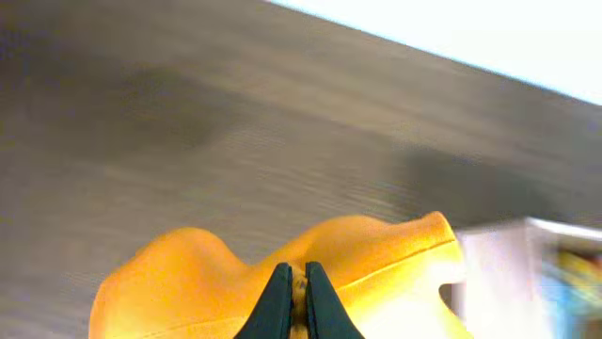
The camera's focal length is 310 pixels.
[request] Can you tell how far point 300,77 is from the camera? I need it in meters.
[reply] 0.372 m
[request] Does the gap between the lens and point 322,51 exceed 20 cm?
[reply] Yes
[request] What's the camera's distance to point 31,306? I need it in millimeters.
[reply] 256 mm
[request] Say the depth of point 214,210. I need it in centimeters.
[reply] 30.7 cm
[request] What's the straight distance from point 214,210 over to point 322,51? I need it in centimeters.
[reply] 23.8 cm
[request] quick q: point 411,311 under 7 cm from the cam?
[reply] No
